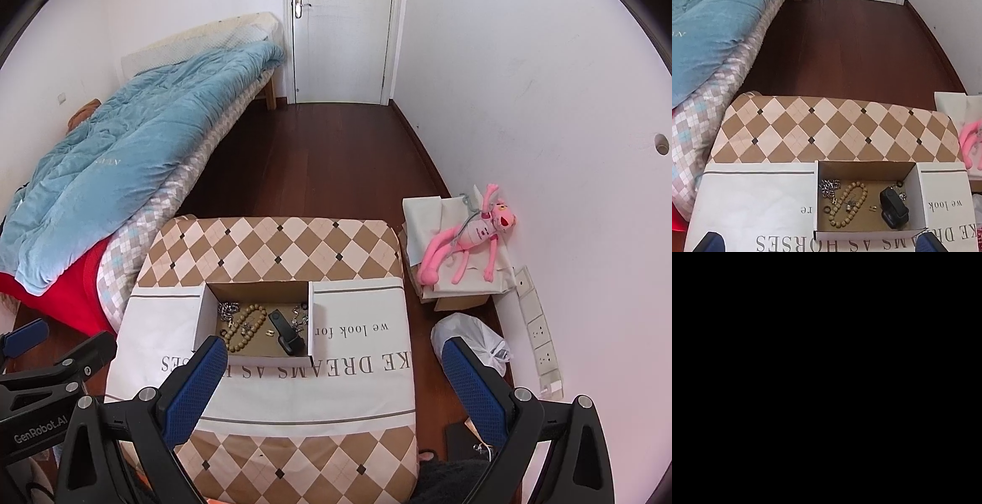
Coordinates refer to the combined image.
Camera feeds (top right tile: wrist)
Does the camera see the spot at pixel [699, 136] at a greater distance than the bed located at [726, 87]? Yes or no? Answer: No
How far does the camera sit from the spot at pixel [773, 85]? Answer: About 1.257 metres
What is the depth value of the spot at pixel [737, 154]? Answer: About 0.461 metres
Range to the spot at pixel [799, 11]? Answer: About 1.879 metres
